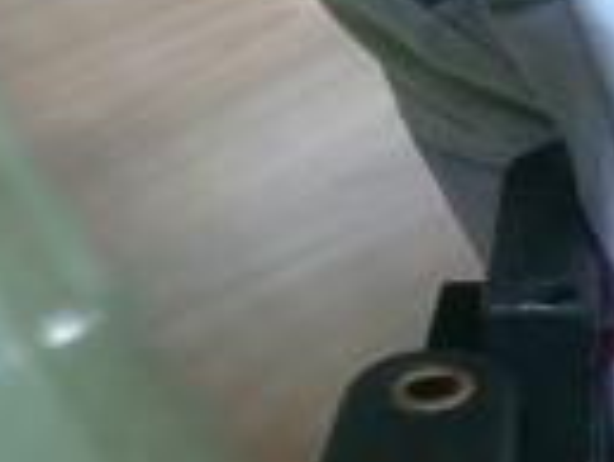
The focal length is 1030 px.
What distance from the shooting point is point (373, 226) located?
0.311 m

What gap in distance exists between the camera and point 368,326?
0.978 ft

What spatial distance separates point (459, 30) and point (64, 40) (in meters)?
0.249

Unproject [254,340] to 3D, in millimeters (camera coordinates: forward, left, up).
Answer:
(293, 12, -29)

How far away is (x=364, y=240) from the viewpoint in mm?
309

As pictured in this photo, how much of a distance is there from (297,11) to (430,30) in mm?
252

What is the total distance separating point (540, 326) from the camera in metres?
0.074

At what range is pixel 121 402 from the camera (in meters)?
0.281

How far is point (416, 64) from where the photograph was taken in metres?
0.102

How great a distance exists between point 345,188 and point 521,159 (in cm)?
21.8

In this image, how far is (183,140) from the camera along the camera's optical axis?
0.315m

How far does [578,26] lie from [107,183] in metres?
0.240

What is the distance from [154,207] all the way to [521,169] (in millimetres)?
218

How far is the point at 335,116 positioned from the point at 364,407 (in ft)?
0.852

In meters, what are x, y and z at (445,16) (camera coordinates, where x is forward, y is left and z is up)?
(0.092, -0.012, 0.019)

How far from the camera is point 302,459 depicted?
0.921 feet

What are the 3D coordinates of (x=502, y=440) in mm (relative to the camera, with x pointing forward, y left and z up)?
(64, -12, -13)

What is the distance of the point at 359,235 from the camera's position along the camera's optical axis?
31.0 centimetres
